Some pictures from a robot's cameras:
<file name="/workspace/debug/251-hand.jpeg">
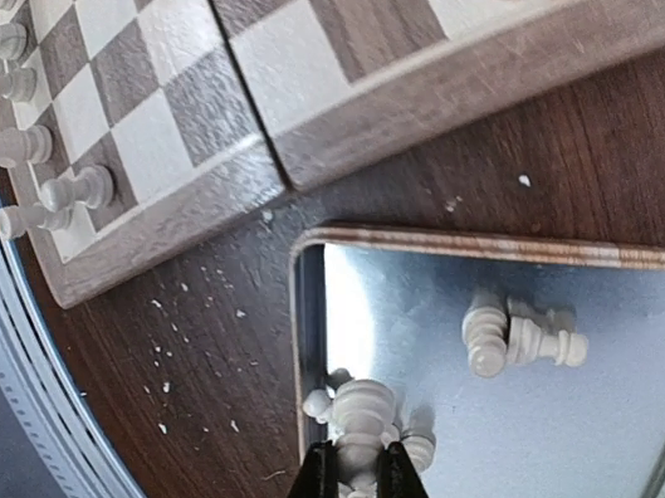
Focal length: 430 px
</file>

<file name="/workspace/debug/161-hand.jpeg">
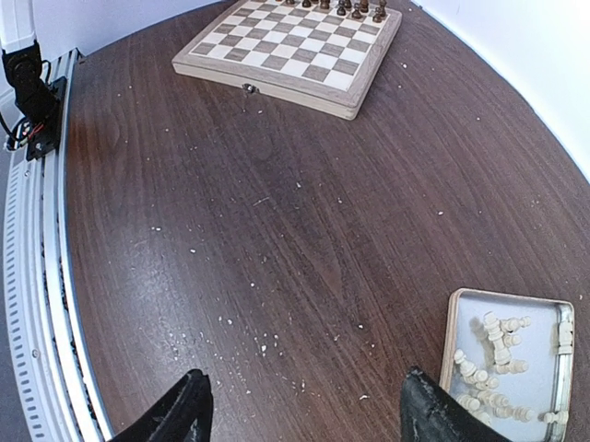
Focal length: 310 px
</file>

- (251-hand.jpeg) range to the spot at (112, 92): 13.5 centimetres
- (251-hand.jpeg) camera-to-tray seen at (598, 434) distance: 13.6 centimetres
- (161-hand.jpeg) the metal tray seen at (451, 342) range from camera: 25.9 centimetres
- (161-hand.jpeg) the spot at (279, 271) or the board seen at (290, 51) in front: the spot at (279, 271)
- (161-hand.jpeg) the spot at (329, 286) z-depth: 29.0 centimetres
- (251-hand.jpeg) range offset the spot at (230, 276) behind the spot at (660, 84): 6.8 centimetres
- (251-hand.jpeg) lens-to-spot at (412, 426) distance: 16.0 centimetres
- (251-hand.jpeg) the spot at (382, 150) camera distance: 11.1 centimetres
